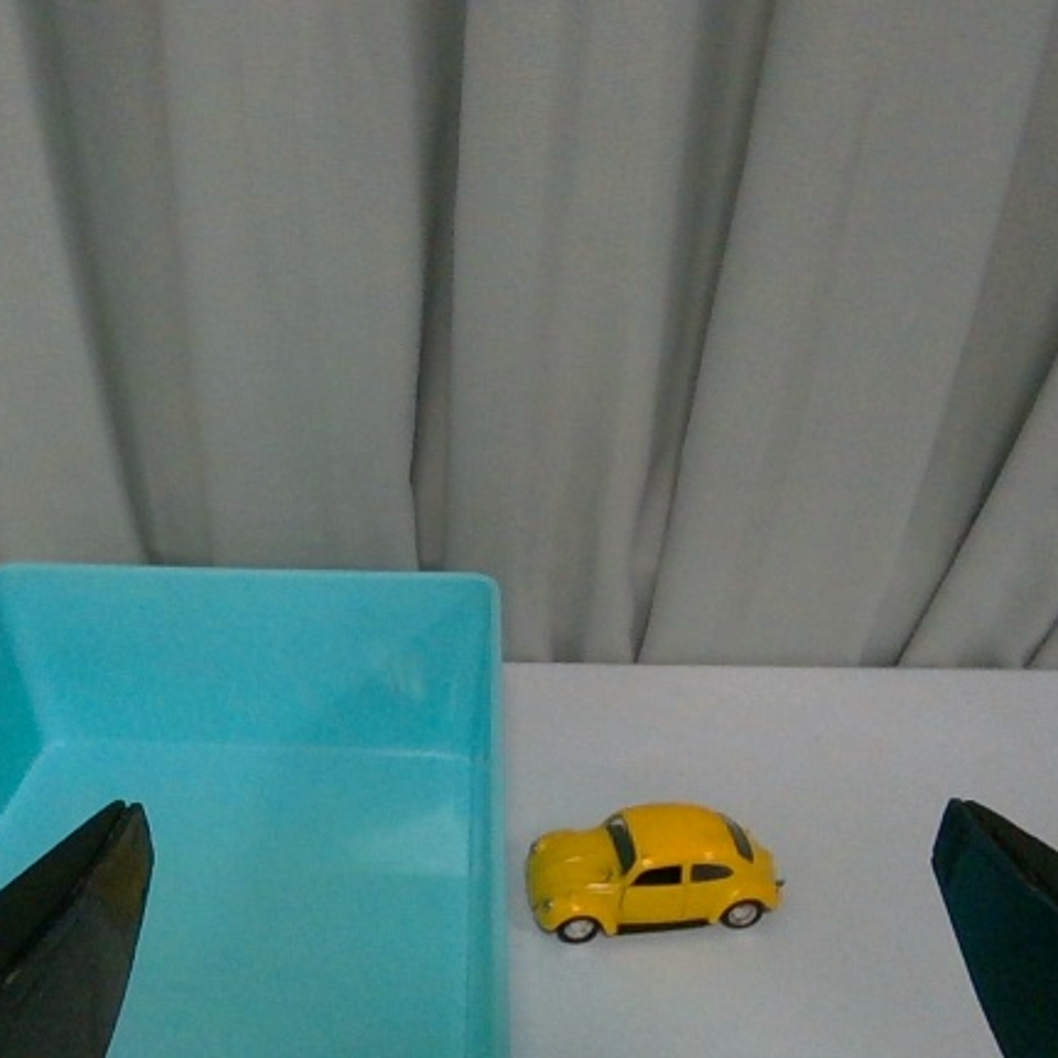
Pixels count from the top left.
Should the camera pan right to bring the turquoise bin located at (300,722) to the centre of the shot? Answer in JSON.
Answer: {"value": "no"}
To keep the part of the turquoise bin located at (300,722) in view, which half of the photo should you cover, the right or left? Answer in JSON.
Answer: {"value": "right"}
